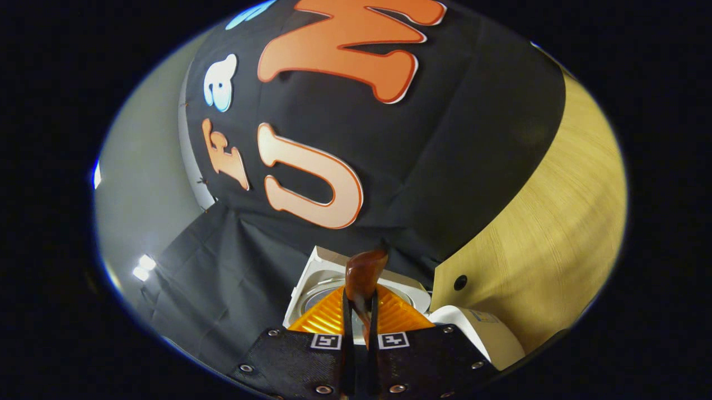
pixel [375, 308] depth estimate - 9.1 centimeters.
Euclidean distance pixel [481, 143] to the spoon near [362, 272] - 32.4 centimeters.
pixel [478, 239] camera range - 40.2 centimeters.
